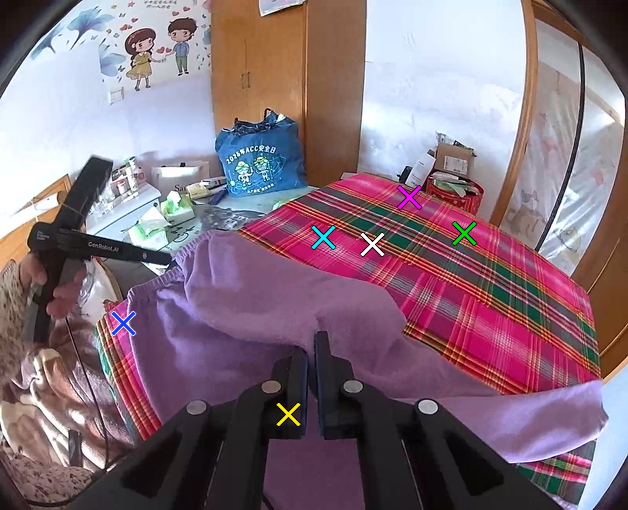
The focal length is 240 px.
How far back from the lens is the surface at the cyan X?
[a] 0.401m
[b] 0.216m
[a]
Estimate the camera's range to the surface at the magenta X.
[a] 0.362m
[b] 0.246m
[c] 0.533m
[c]
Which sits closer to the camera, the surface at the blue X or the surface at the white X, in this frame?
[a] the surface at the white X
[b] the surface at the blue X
[b]
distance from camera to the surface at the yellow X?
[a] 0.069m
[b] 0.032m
[a]
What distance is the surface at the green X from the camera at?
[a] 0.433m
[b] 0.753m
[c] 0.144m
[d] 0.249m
[a]
